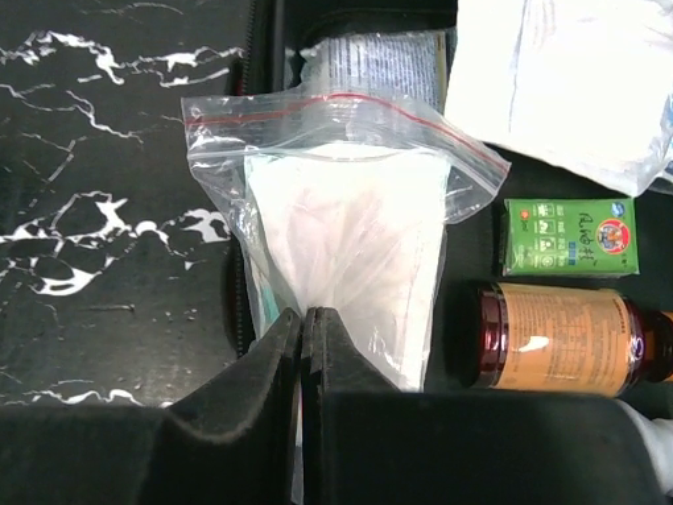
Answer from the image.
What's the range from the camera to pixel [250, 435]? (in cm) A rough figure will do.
6
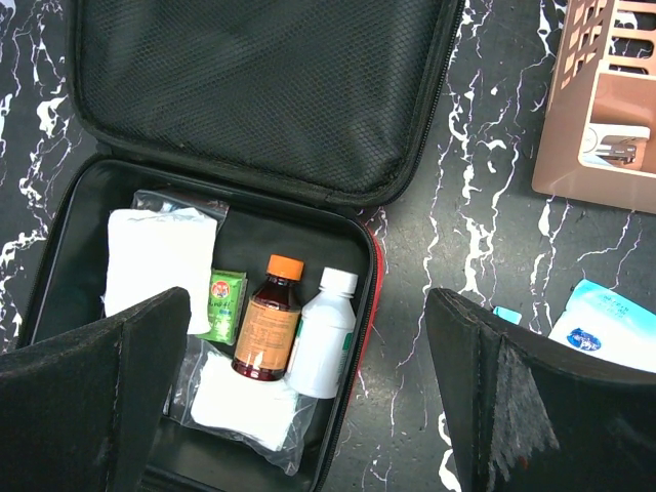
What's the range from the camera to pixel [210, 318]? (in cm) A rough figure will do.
34
